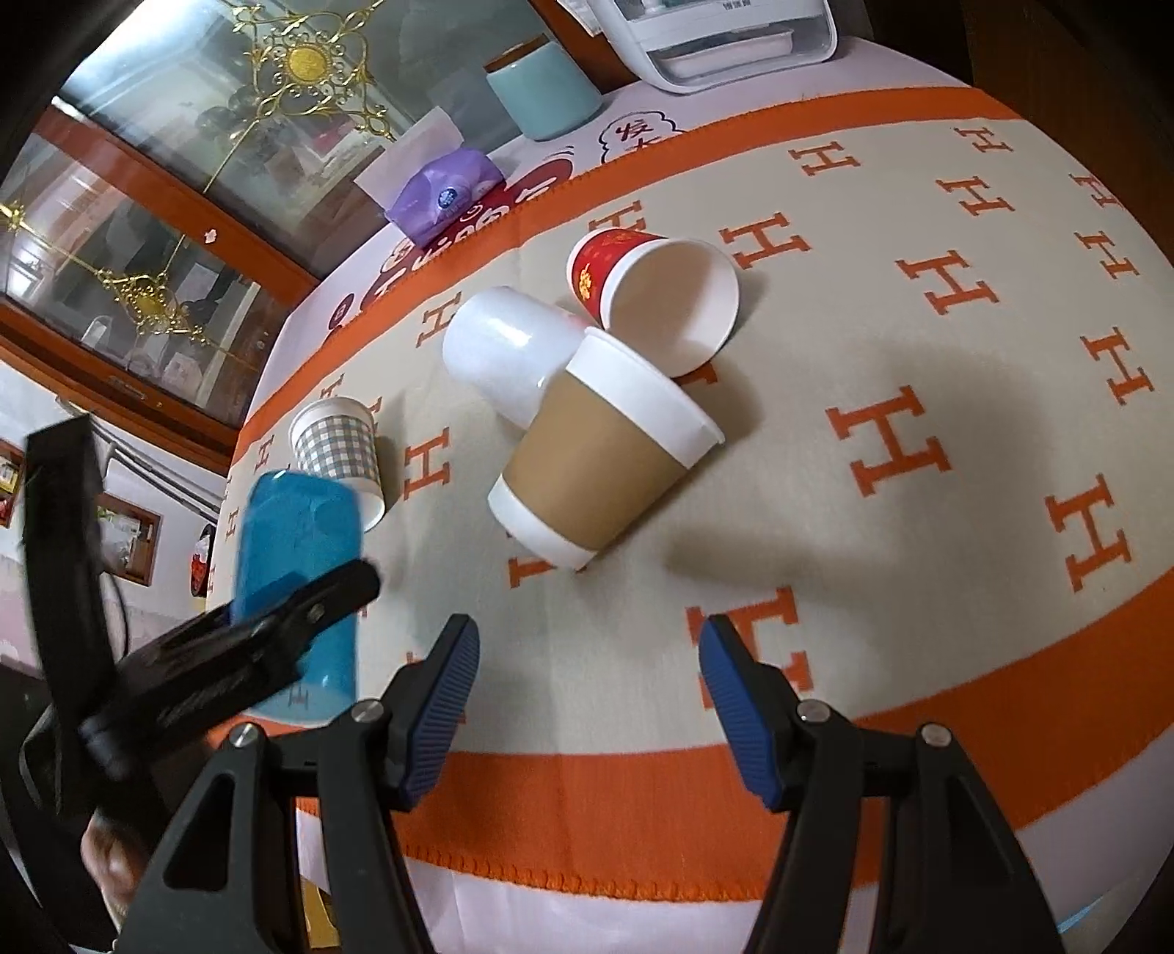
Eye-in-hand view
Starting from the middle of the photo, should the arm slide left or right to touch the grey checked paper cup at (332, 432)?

Left.

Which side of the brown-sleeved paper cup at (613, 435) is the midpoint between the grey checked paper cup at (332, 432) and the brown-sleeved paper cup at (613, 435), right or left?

Left.

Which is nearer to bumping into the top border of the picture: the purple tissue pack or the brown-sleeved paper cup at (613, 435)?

The purple tissue pack.

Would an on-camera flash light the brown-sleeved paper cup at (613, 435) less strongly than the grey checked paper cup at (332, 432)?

No.

